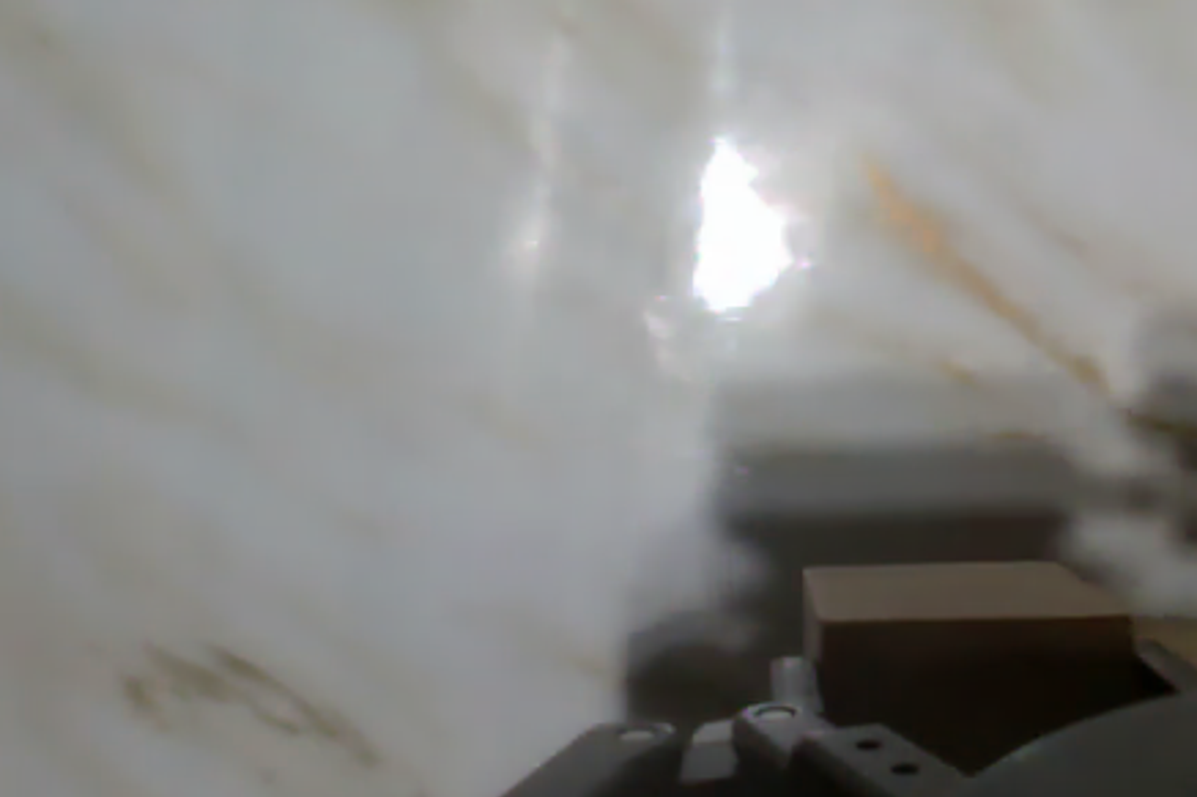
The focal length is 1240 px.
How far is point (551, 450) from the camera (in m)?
0.35
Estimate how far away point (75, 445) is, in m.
0.35
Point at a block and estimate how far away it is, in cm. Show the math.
Location: (968, 631)
Opposite edges: (812, 671), (1135, 659)
Apparent size = √((1135 − 812)² + (671 − 659)²) = 323 px
Physical size ≈ 4.7 cm
Distance = focal length × physical size ÷ apparent size = 1240 × 4.7 ÷ 323 = 18.0 cm
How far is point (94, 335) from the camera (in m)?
0.35
